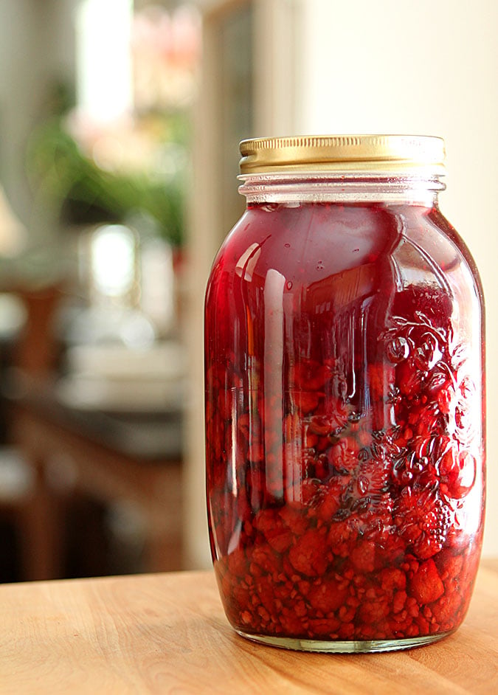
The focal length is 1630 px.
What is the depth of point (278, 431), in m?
0.566
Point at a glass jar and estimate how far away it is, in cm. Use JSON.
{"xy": [345, 398], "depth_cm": 55.6}
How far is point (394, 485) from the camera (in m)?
0.563
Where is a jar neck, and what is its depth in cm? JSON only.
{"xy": [344, 187], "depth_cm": 57.1}
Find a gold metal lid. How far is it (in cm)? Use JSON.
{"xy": [341, 153], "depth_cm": 56.3}
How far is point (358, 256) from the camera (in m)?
0.558
